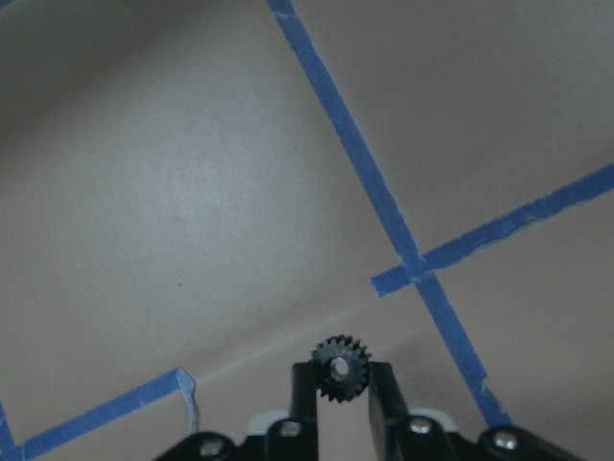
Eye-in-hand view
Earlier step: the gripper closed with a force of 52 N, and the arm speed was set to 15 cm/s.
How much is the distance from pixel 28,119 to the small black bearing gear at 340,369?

Best guess: 0.222 m.

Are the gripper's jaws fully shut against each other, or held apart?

Held apart, around an object

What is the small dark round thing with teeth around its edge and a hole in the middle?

A small gear

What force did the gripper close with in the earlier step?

The gripper closed with a force of 52 N.

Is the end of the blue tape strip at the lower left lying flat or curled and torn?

Curled and torn

